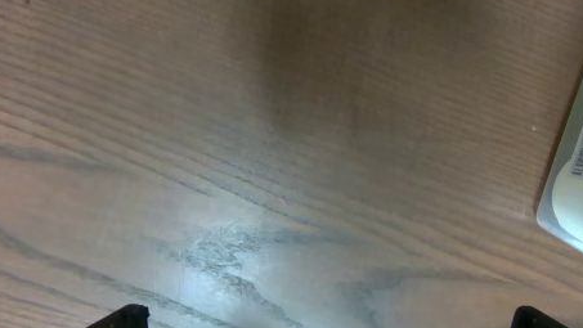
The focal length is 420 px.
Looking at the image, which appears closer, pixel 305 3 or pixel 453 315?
pixel 305 3

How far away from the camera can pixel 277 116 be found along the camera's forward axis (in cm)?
24.8

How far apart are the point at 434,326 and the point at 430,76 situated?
0.16 m

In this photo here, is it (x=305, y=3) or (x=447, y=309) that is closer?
(x=305, y=3)

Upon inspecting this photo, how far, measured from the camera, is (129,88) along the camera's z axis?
0.25 m

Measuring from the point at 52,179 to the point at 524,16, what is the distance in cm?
29.3

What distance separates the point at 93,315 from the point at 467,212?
24.1 centimetres

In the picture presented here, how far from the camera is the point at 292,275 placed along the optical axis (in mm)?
259

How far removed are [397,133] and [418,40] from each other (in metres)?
0.06

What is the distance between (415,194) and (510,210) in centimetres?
6.3

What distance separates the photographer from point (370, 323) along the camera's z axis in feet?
0.86

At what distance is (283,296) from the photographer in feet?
0.85

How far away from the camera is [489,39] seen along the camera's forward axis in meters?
0.24

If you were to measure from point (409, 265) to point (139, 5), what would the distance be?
0.22m

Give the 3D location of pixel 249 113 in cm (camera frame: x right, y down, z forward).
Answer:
(-2.4, -2.9, 24.8)

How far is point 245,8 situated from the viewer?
24.1 cm

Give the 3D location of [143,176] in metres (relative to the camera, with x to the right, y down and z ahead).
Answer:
(-0.086, 0.008, 0.252)

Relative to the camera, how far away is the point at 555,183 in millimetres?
239

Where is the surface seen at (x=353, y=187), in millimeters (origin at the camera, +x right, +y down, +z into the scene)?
(38, 14, 252)

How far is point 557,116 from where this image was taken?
0.25 metres
